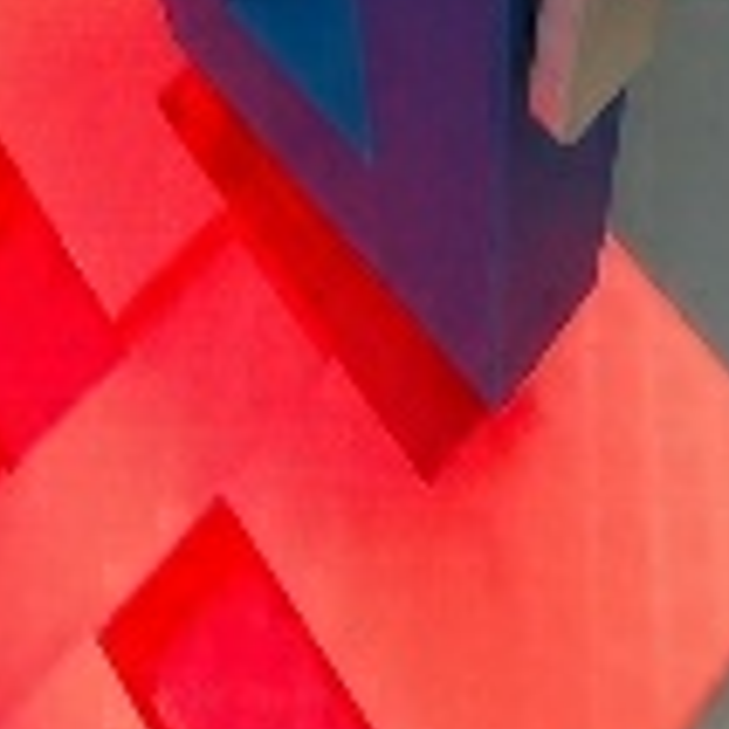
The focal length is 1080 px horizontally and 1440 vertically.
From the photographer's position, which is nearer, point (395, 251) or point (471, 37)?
point (471, 37)

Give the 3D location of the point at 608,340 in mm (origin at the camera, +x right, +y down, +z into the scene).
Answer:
(56, -5, 248)

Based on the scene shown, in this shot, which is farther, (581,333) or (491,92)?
(581,333)

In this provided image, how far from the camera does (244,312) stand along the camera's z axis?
0.265 metres

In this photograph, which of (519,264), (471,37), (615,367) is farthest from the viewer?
(615,367)

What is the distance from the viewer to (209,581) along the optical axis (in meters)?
0.273

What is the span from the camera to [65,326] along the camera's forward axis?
0.948 feet

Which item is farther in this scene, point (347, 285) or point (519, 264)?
point (347, 285)

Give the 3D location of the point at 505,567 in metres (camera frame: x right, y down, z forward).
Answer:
(0.030, 0.032, 0.234)

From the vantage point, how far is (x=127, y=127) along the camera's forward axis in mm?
271

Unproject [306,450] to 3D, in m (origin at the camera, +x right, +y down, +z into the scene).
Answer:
(-0.013, 0.014, 0.244)

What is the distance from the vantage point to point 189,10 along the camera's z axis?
217 mm

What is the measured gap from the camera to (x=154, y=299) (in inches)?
10.39

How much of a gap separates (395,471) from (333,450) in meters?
0.014

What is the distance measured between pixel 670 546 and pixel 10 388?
0.547ft

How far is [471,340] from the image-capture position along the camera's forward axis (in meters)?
0.190

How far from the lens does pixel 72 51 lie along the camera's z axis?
279 millimetres

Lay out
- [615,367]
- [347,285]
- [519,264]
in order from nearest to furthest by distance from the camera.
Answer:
[519,264]
[615,367]
[347,285]

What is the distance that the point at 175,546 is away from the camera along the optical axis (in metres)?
0.250

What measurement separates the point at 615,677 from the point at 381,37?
12.2 centimetres

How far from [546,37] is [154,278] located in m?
0.153

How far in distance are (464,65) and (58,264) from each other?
18.3 centimetres

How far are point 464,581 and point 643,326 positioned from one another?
0.061 m
